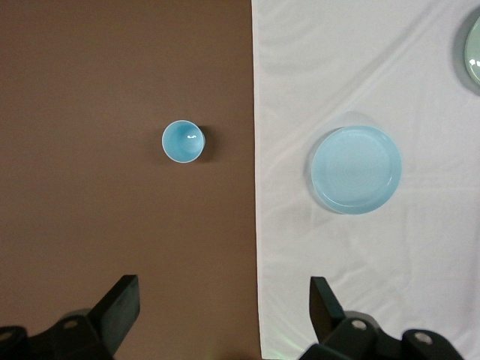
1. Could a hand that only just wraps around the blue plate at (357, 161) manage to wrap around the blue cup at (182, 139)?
Yes.
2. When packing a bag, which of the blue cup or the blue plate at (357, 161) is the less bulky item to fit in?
The blue cup.
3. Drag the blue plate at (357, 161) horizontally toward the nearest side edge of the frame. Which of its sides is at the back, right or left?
Left.
